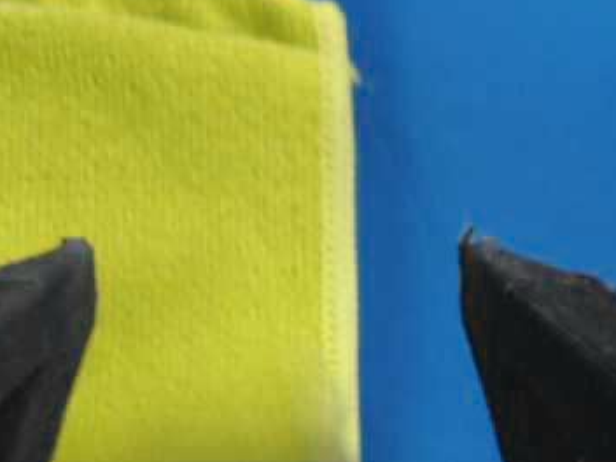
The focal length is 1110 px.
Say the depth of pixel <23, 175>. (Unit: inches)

7.4 inches.

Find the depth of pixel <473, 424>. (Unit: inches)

7.8 inches.

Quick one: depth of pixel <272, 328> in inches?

7.4 inches.

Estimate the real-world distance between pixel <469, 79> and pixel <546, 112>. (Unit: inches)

0.6 inches.

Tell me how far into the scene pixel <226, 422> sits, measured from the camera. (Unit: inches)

7.3 inches.

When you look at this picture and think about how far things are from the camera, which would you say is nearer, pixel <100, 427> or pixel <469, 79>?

Pixel <100, 427>.

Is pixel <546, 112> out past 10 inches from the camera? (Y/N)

N.

